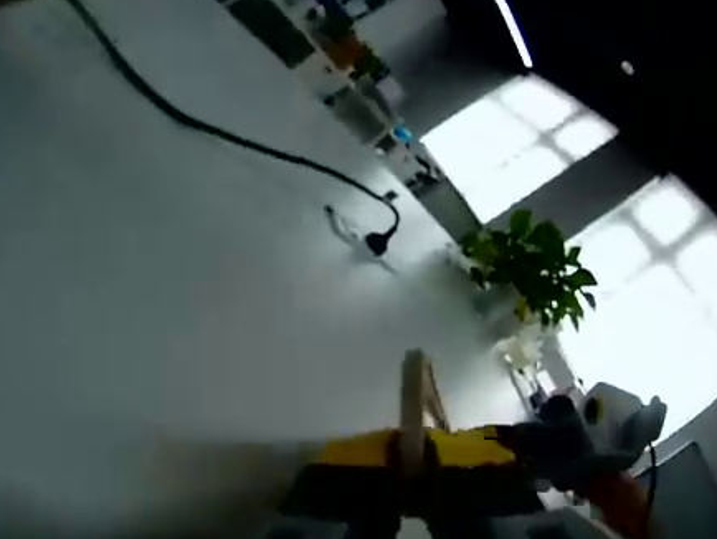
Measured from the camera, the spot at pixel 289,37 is 8.2ft away.
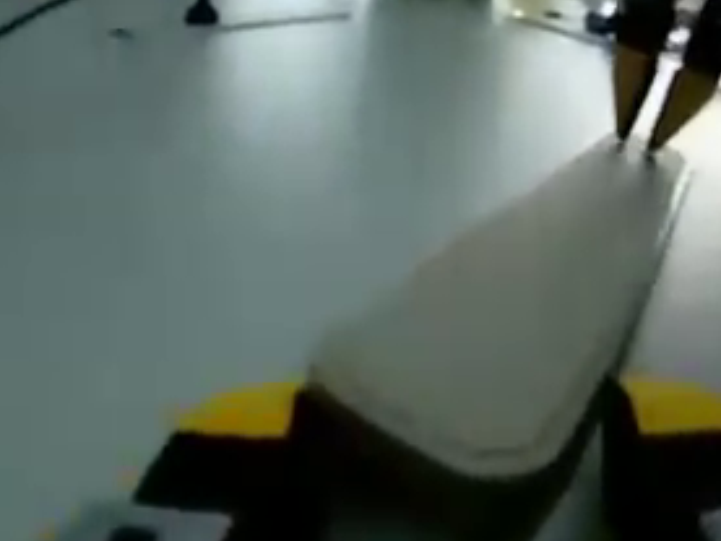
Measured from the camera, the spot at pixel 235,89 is 1.1ft away.
